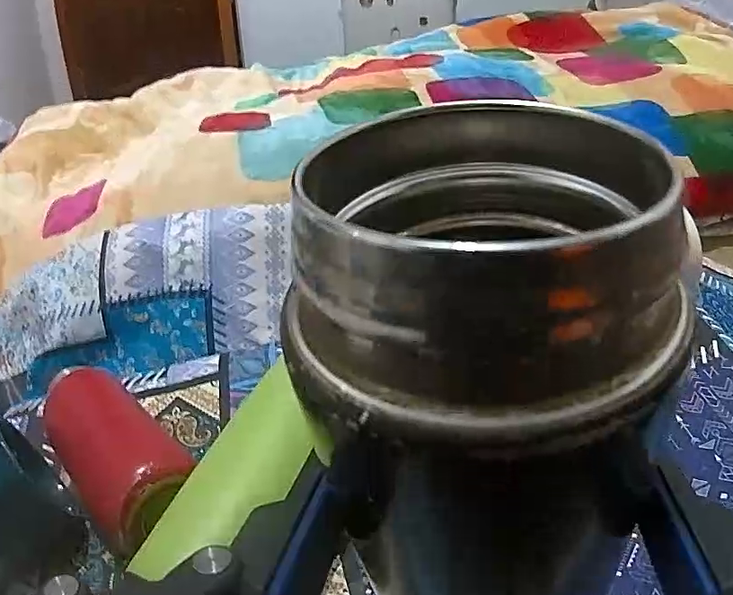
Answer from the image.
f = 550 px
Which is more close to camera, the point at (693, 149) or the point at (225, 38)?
the point at (693, 149)
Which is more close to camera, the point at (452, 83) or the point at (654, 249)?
the point at (654, 249)
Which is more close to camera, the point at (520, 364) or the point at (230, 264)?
the point at (520, 364)
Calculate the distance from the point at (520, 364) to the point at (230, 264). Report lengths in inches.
19.3 inches
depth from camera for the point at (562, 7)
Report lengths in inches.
77.4 inches
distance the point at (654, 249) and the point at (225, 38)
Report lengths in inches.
84.2 inches
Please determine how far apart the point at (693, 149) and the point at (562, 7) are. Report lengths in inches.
65.3 inches
